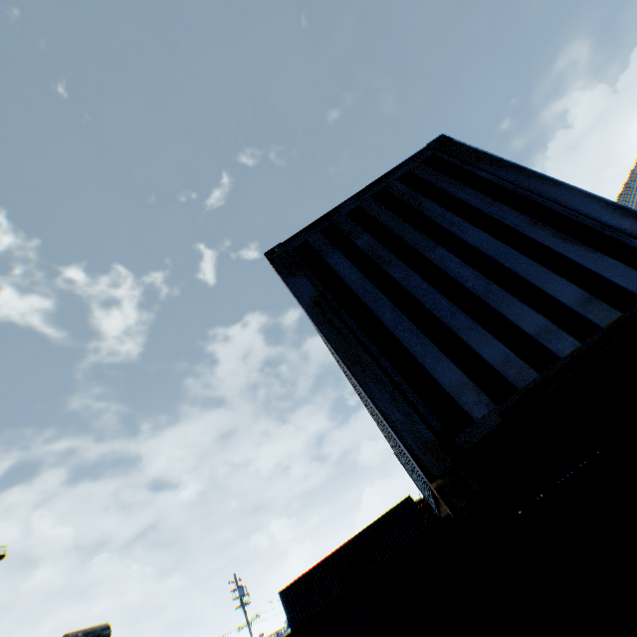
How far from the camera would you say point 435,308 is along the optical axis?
8.70 ft

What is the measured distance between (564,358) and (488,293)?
70 cm

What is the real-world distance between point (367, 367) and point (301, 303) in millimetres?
976

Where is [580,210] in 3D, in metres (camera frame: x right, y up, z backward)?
(2.21, 0.91, -2.69)

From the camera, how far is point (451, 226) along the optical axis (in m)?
3.06

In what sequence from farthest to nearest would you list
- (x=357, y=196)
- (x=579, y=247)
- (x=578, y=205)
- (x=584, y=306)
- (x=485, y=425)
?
(x=357, y=196) > (x=578, y=205) > (x=579, y=247) > (x=584, y=306) > (x=485, y=425)

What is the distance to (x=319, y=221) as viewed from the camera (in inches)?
146

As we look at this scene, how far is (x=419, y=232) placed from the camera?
10.3 feet

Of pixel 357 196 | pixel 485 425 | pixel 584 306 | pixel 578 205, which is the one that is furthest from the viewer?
pixel 357 196

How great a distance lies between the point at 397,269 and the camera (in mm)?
2988

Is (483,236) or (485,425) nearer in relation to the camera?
(485,425)

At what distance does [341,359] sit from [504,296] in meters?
1.38

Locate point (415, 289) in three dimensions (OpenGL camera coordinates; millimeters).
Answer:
(856, 259, -2811)

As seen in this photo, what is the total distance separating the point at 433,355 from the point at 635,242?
175cm

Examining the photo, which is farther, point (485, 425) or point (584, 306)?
point (584, 306)

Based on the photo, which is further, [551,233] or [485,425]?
[551,233]

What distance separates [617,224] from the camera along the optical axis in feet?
8.25

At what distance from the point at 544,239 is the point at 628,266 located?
0.57 meters

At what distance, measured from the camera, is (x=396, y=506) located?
80.1 ft

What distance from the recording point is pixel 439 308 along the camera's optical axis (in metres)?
2.64

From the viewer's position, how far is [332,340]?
2.77m

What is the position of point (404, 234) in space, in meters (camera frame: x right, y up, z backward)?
(0.86, 0.84, -3.19)

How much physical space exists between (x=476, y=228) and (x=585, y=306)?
1100 mm
